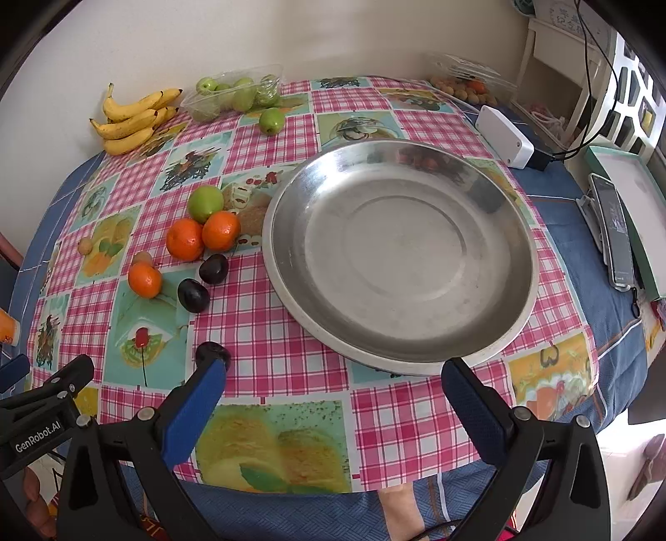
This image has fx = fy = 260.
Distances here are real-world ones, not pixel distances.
The straight-line distance between pixel <394, 405> and pixel <205, 271> is 7 inches.
Of the two, pixel <269, 211> and pixel <329, 398>, the farther is pixel <269, 211>.
Along the camera's viewing axis, pixel <394, 405> is 6 inches out.
Taking depth into account, pixel <303, 99> and pixel <291, 231> are 13 inches apart.
Depth comparison of pixel <205, 271> and pixel <303, 99>: the farther is pixel <303, 99>.
Judging by eye, pixel <400, 483> is 5 inches from the camera.
In this image, the depth of pixel <291, 231> is roughly 8 inches.
